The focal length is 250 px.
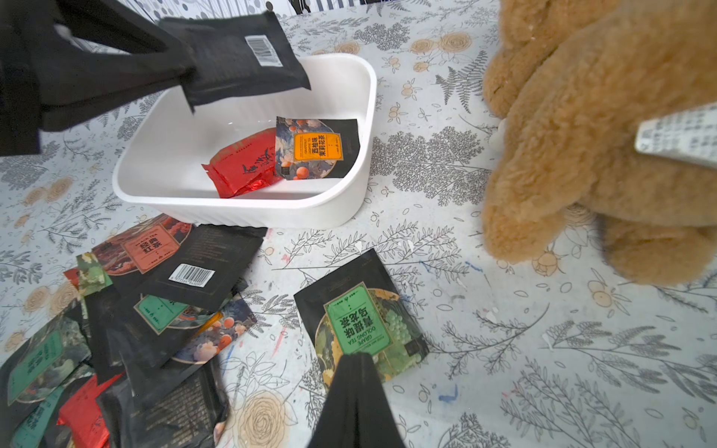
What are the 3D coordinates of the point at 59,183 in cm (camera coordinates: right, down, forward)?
(-42.3, -5.4, 35.9)

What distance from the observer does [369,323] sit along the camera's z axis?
0.632 feet

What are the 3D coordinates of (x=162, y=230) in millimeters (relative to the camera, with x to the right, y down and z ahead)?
(-202, 6, 263)

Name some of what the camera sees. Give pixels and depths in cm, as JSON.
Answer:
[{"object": "green sachet", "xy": [360, 317], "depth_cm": 19.6}, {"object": "red sachet", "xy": [241, 167], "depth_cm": 25.4}]

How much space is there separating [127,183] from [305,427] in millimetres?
253

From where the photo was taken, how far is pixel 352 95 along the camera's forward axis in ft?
0.917

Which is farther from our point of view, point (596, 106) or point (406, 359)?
point (406, 359)

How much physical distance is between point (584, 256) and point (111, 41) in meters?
0.333

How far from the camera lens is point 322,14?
0.423 meters

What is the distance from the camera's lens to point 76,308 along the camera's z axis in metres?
0.252

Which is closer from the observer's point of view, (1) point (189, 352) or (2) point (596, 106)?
(2) point (596, 106)

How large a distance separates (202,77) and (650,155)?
0.245 metres

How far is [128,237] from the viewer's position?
0.258 m

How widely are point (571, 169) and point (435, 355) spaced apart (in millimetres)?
136

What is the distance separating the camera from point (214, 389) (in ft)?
0.634

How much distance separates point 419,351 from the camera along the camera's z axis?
0.180 meters

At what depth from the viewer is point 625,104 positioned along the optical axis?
10.6cm

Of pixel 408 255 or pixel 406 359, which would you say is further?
pixel 408 255
